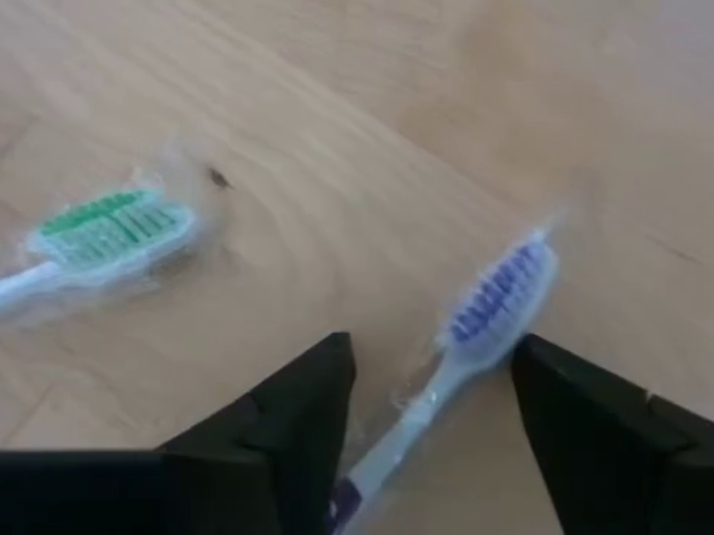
In the image from the wrist camera, what shift lines the gripper up on the purple toothbrush at <478, 335>? Answer in a sentence.
It needs 0.3 in to the right and 0.4 in up.

Estimate the vertical offset, in the tool frame, from the end-effector axis to the green toothbrush at <61, 253>. Answer in a sentence.
Offset is 1.0 in up.

Lateral offset, tool tip to the green toothbrush at <61, 253>? Tell me briefly.
2.9 in to the left, roughly.

